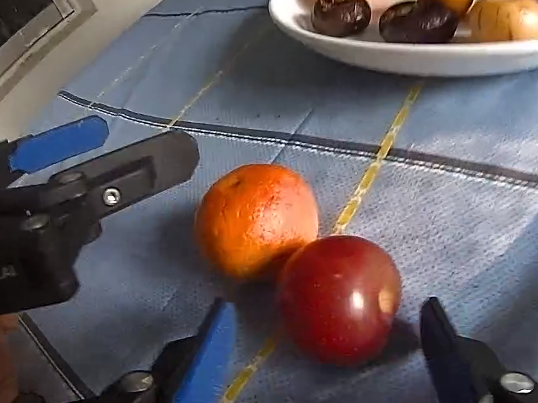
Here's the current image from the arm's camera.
Is the red fruit seen at (339, 299) thinner than 90 mm in width?
yes
Which way, left or right, should the white oval plate seen at (454, 54) be dragged across the image to reach the orange seen at (256, 219)?
left
camera frame: the location of the white oval plate seen at (454, 54) relative to the red fruit seen at (339, 299), as left/right, up/down, forward/back distances? In millimetres, please.
right: 51 mm; up: 92 mm; forward: 46 mm
The orange seen at (256, 219) is the goal: which vertical direction on screen gets the white oval plate seen at (454, 54) there?
down
